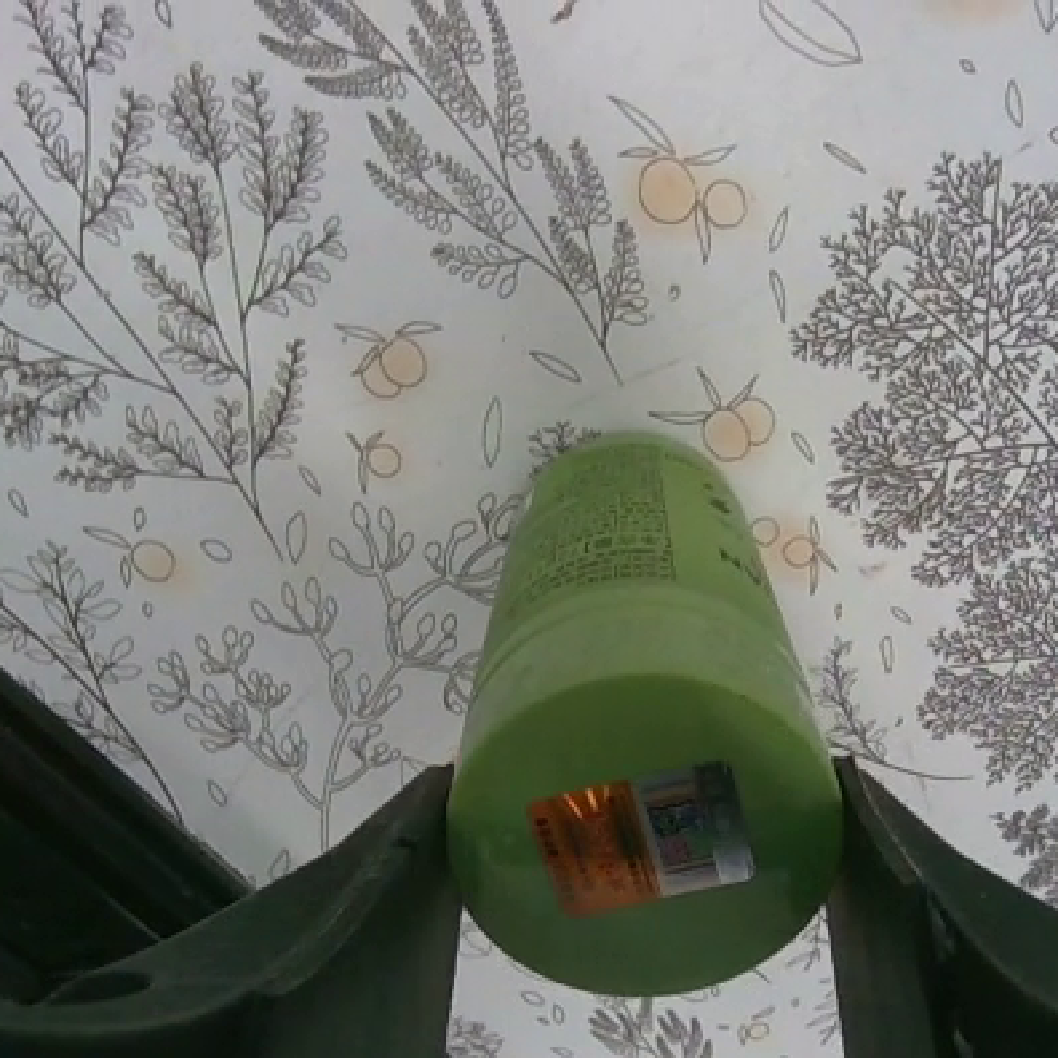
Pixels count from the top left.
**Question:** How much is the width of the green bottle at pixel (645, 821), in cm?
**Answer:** 4.6 cm or so.

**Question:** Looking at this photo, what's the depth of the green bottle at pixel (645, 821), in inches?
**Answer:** Close to 5.0 in.

